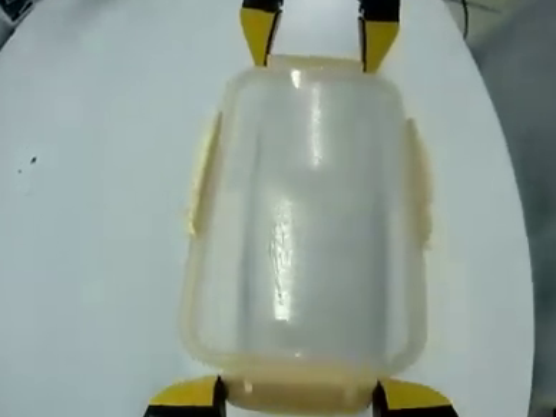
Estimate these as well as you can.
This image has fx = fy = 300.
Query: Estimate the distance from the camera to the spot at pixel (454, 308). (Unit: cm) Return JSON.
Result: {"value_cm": 20.6}
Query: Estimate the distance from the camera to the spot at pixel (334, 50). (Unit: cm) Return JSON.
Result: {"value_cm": 31.3}
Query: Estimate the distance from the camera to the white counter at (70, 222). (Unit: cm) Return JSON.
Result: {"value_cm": 27.9}
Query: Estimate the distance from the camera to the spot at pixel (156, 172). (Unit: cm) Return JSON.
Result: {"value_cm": 28.2}
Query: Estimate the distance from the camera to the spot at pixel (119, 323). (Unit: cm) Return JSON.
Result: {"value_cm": 23.5}
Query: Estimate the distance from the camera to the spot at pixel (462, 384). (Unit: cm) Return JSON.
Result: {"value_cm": 18.2}
